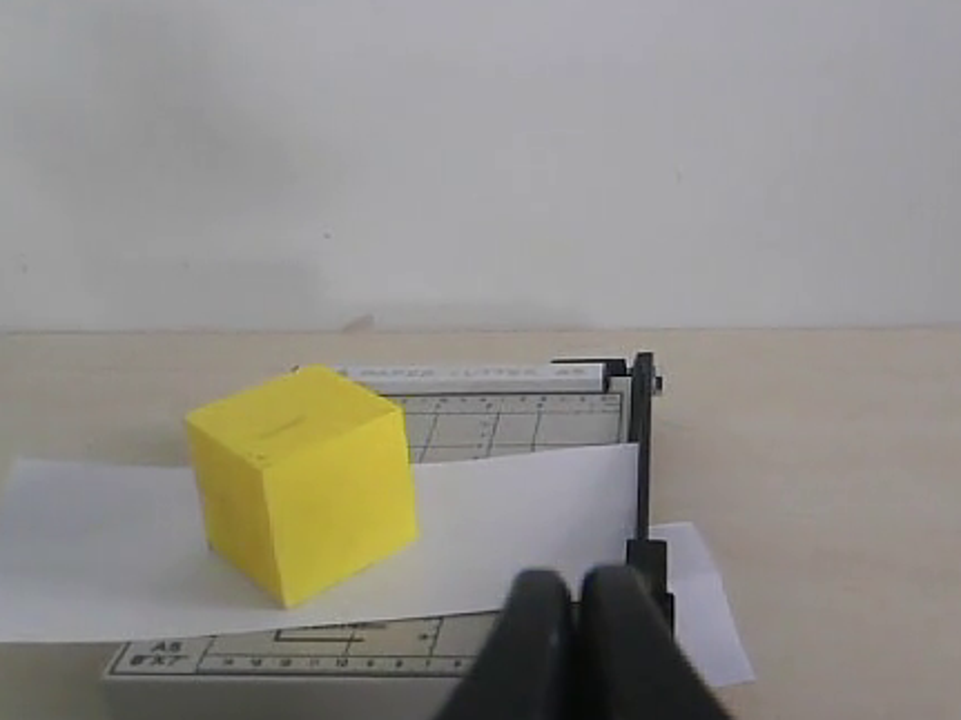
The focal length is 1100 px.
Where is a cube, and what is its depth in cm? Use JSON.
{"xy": [304, 453], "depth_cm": 39.5}
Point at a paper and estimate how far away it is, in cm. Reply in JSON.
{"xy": [96, 556], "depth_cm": 44.6}
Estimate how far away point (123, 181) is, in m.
0.68
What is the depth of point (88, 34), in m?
0.64
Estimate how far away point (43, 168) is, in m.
0.68
